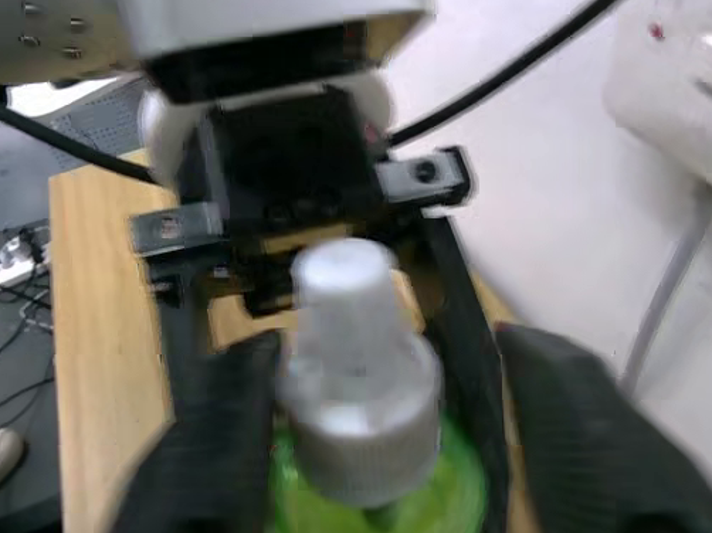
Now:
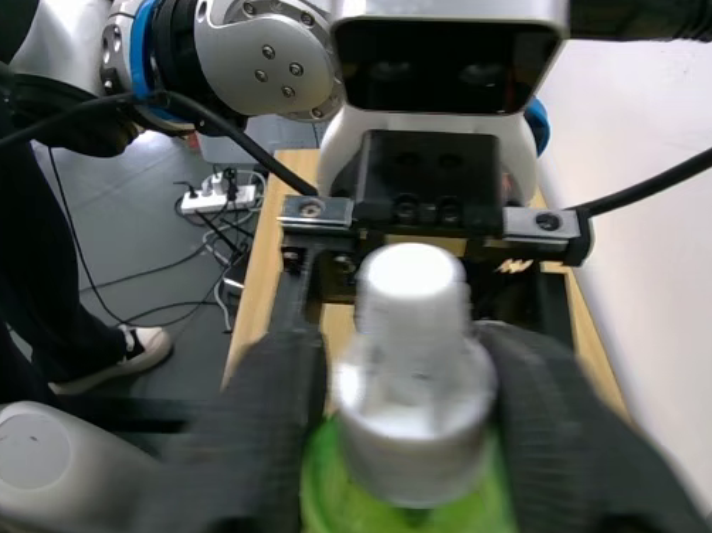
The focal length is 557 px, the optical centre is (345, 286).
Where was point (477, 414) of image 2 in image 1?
moved
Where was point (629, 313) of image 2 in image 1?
[474, 218]
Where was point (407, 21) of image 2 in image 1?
moved
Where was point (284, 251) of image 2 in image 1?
moved
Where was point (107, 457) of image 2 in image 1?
out of view
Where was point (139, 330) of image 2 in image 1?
out of view
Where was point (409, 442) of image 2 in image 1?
moved
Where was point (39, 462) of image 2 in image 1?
out of view
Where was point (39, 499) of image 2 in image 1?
out of view
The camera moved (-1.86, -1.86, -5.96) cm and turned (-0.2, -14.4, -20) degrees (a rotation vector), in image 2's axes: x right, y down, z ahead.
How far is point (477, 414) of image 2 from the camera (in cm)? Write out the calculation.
In image 1: it moved, so can't triangulate
Depth ≈ 8.4 cm
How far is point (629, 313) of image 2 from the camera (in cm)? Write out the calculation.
In image 1: (474, 218)
Lens distortion: small
Without the rotation = (474, 218) rotated by (0.2, 14.4, 20) degrees = (650, 288)
Disparity in y = 288 - 313 = -25 px
Pixels from centre = 288 - 286 = 2 px
Depth = (focal length · move down - pixels from centre · move ahead) / disparity = (557 · (-1.86) - 2 · (-5.96)) / (-25) = (-1036.02 - (-11.92)) / (-25) = -1024.1 / (-25) = 41.0 cm
